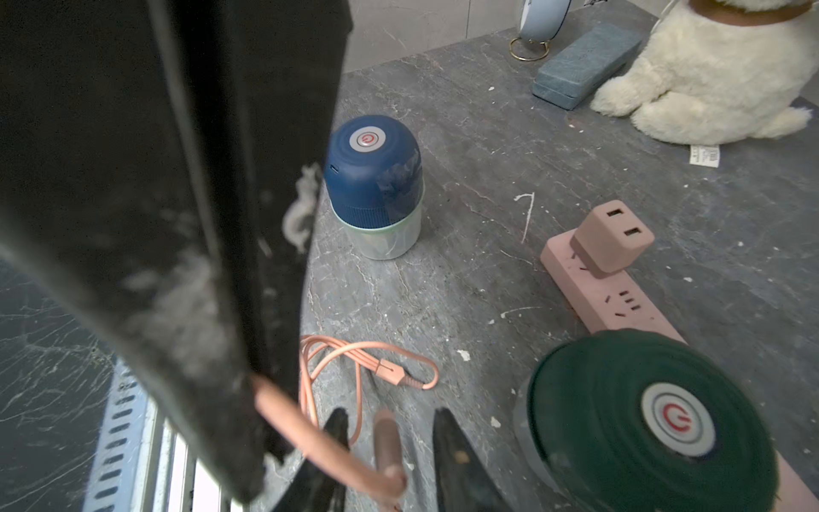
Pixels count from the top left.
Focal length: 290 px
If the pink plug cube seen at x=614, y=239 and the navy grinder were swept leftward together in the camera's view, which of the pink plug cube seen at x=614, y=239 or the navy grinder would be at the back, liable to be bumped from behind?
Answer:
The pink plug cube
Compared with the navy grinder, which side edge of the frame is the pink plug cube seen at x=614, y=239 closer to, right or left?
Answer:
Right
